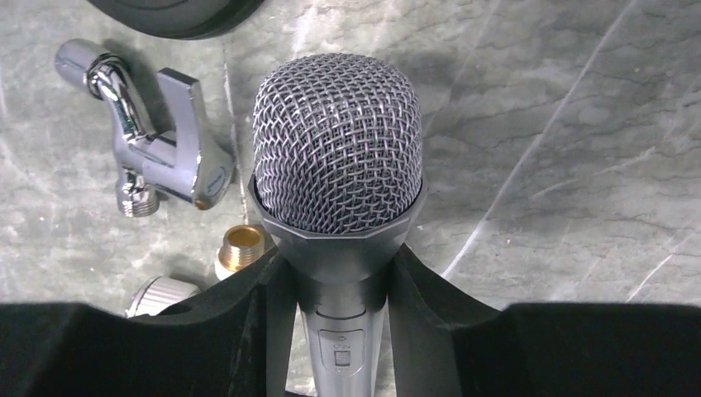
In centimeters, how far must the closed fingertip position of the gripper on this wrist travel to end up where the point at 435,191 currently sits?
4.8

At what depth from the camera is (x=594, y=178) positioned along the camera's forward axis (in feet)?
0.473

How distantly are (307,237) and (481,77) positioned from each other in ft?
0.320

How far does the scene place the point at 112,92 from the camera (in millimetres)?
156

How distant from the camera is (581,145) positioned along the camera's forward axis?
5.51 inches

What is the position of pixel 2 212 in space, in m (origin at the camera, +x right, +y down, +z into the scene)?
(-0.237, 0.010, 0.237)

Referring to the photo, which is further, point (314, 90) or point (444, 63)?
point (444, 63)

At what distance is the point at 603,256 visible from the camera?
0.517 feet

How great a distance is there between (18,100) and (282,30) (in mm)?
161

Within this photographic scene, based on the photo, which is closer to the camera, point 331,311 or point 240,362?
point 240,362

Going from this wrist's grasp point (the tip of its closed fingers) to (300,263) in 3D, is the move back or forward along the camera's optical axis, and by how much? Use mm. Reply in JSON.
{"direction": "back", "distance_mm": 52}

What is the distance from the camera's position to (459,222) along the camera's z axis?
6.55 inches

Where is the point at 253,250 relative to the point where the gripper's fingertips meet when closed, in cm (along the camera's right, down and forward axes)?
(-4.6, 0.8, 2.9)

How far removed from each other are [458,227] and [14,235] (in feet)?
0.968

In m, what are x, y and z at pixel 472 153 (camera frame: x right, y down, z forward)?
(0.049, -0.018, 0.151)

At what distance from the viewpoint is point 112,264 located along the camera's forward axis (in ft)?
0.771

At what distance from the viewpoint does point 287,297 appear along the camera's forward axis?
111 mm

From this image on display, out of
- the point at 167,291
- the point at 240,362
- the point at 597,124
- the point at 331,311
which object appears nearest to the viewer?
the point at 240,362

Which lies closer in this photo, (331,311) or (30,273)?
(331,311)

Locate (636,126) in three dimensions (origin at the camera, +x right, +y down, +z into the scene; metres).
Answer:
(0.105, -0.026, 0.133)

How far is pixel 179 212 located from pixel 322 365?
12.0 cm

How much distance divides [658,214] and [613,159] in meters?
0.032

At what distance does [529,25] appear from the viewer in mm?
127

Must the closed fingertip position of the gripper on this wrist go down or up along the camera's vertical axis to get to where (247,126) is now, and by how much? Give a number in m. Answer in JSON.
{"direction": "up", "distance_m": 0.052}

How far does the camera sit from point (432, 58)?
0.139 meters

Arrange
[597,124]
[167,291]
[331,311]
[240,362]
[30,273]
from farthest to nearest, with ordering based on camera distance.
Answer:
1. [30,273]
2. [167,291]
3. [597,124]
4. [331,311]
5. [240,362]

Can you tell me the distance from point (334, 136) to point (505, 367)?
0.053m
